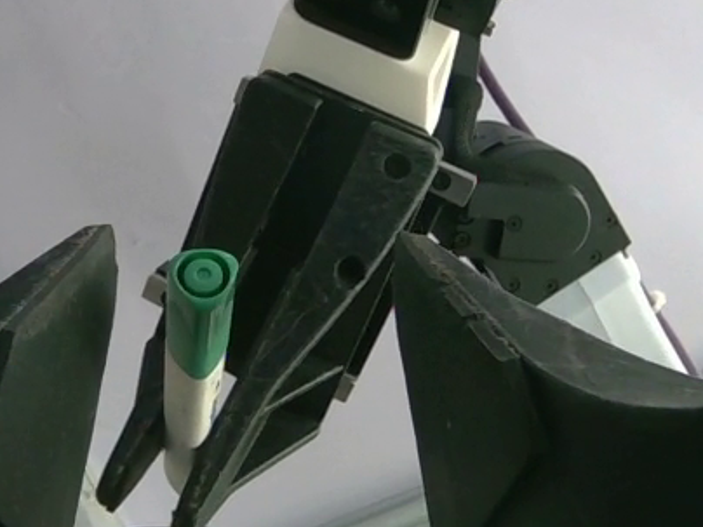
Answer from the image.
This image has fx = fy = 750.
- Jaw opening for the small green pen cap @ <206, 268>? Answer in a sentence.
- The width of the small green pen cap @ <206, 268> is 1.1 centimetres.
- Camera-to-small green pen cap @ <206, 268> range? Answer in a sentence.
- The small green pen cap @ <206, 268> is at a depth of 13.0 centimetres.
